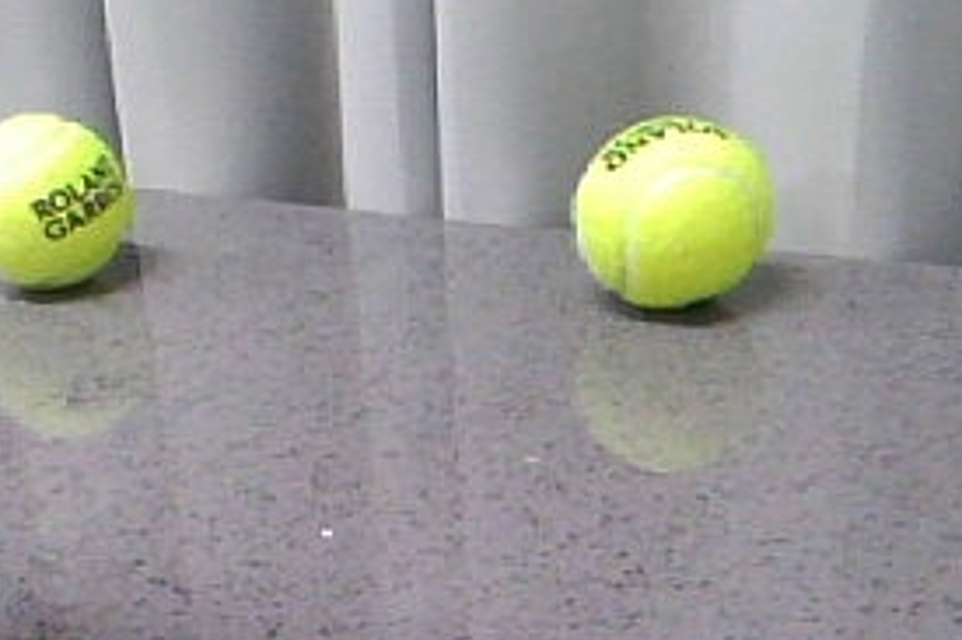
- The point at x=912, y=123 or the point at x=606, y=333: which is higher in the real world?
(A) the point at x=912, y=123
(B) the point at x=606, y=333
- A
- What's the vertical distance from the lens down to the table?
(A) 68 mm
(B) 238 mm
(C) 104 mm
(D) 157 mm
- B
